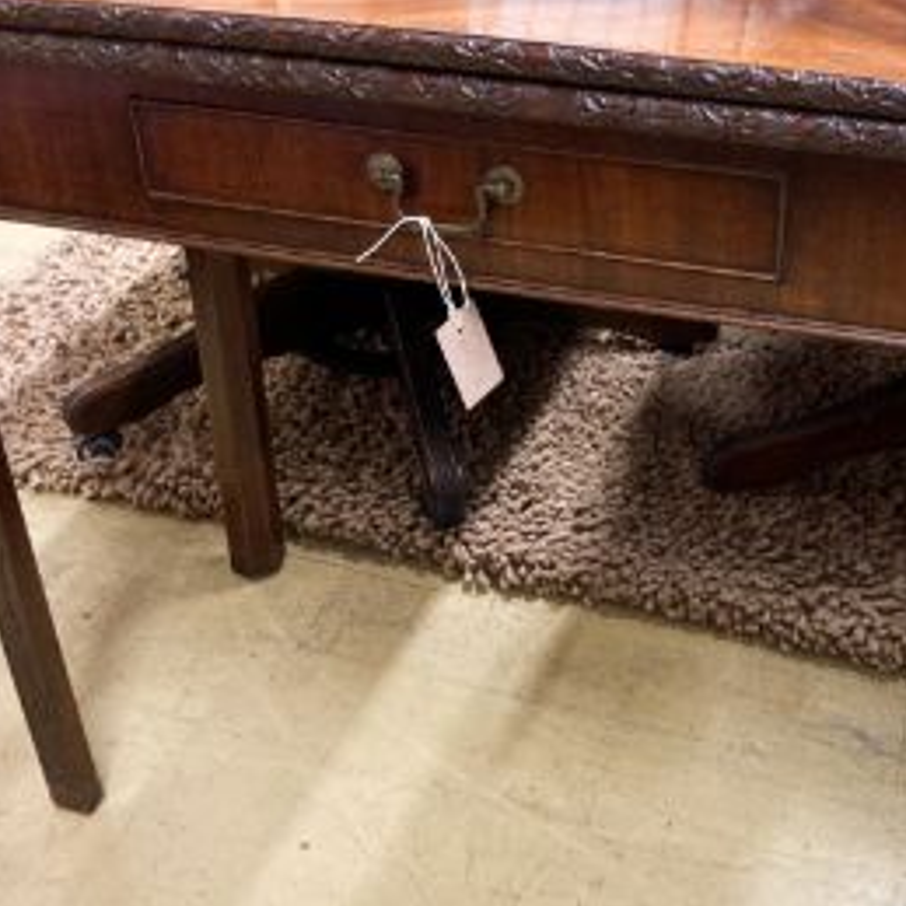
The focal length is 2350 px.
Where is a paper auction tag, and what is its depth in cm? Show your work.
Position in the image: (470, 355)
Edges: (456, 309), (480, 400)
Size in pixels = √((480 − 456)² + (400 − 309)²) = 94 px
True size ≈ 6.0 cm
Depth = focal length × true size ÷ size in pixels = 2350 × 6.0 ÷ 94 = 150.0 cm
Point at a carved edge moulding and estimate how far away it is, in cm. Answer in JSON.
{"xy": [578, 99], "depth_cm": 131.0}
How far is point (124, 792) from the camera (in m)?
1.860
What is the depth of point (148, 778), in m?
1.872
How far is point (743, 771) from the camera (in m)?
1.860
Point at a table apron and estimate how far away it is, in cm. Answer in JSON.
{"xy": [571, 215], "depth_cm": 138.1}
